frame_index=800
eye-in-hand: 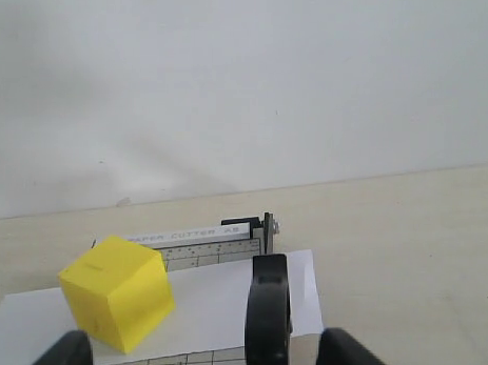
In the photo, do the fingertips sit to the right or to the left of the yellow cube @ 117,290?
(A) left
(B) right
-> (B)
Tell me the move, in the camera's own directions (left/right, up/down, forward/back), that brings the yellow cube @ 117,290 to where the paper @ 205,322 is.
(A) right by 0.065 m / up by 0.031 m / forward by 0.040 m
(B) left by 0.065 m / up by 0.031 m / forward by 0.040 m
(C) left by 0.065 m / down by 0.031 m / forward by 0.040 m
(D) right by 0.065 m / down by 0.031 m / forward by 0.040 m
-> (D)
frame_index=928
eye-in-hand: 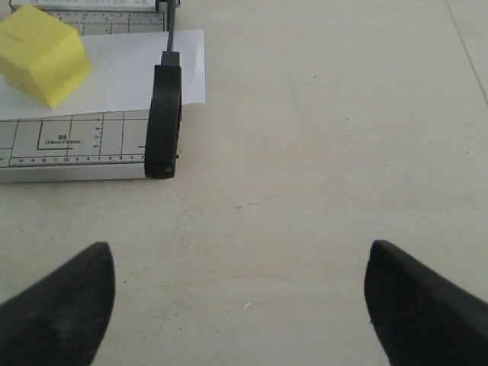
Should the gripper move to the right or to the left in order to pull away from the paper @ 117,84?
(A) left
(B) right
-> (B)
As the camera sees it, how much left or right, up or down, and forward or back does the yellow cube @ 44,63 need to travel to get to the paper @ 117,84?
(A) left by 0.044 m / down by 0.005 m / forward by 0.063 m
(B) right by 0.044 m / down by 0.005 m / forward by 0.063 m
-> (B)
